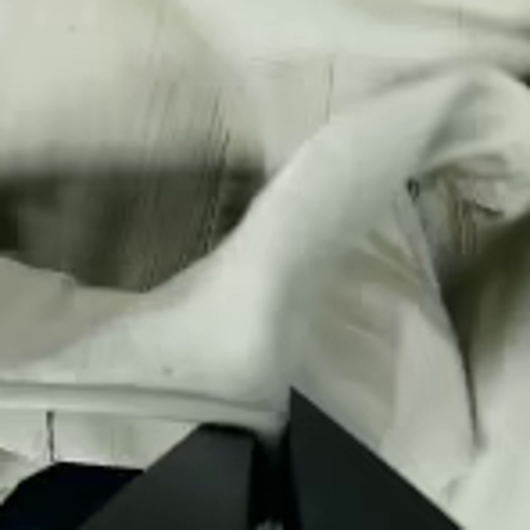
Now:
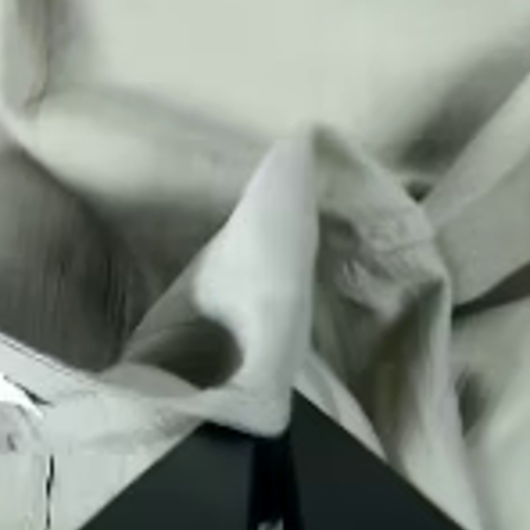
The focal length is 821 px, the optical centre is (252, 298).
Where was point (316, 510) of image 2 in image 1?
on the gripper
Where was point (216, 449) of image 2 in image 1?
on the gripper
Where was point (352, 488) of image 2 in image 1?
on the gripper
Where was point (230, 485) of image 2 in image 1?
on the gripper
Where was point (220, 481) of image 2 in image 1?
on the gripper
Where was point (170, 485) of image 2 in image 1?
on the gripper
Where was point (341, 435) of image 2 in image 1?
on the gripper
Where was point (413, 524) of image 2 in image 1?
on the gripper
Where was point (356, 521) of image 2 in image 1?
on the gripper
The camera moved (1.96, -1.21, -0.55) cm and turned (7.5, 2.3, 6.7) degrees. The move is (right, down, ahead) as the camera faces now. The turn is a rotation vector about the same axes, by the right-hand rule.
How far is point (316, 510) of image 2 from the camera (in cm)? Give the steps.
Match in image 1: it moves with the camera, so can't triangulate
Depth by eye ≈ 11.0 cm
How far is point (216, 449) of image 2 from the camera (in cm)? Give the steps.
Match in image 1: it moves with the camera, so can't triangulate
Depth by eye ≈ 13.0 cm
